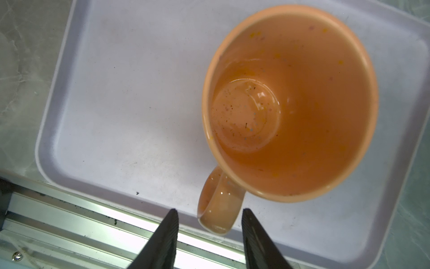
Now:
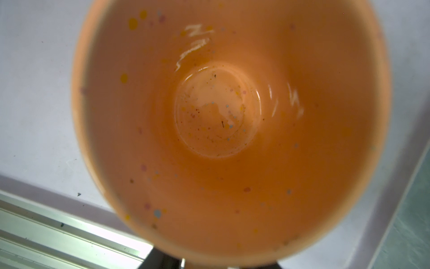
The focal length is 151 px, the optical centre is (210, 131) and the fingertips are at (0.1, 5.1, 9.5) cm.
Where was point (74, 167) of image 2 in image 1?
[134, 169]
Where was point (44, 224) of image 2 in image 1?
[100, 221]
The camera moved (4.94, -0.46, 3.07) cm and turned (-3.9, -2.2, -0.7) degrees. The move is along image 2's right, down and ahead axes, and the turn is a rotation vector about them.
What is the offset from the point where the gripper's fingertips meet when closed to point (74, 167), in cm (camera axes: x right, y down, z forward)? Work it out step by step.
Match in image 1: (134, 169)
Lens distortion: small
With the camera's turn undone = (134, 169) rotated by (3.9, 2.2, 0.7) degrees = (142, 157)
Shift in x = 142 - 74 = 68 px
Pixels from centre = 142 - 210 = -68 px
Depth = (focal length · move right - pixels from centre · move ahead) / shift = (151 · 4.94 - (-68) · 3.07) / 68 = (745.94 - (-208.76)) / 68 = 954.7 / 68 = 14.0 cm
Right of the camera ≈ -12.6 cm
Down from the camera ≈ 3.1 cm
Offset = (right, down, depth) - fingertips = (-12.6, 3.1, 14.0) - (0.1, 5.1, 9.5) = (-12.7, -2.0, 4.5) cm
Would the fingertips close on that exact spot? no
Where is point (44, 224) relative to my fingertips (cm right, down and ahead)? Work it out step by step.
Match in image 1: (100, 221)
Lens distortion: small
With the camera's turn undone = (100, 221) rotated by (3.9, 2.2, 0.7) degrees = (111, 204)
Shift in x = 111 - 44 = 67 px
Pixels from centre = 111 - 210 = -99 px
Depth = (focal length · move right - pixels from centre · move ahead) / shift = (151 · 4.94 - (-99) · 3.07) / 67 = (745.94 - (-303.93)) / 67 = 1049.87 / 67 = 15.7 cm
Right of the camera ≈ -17.3 cm
Down from the camera ≈ 9.0 cm
Offset = (right, down, depth) - fingertips = (-17.3, 9.0, 15.7) - (0.1, 5.1, 9.5) = (-17.4, 3.9, 6.2) cm
Would the fingertips close on that exact spot? no
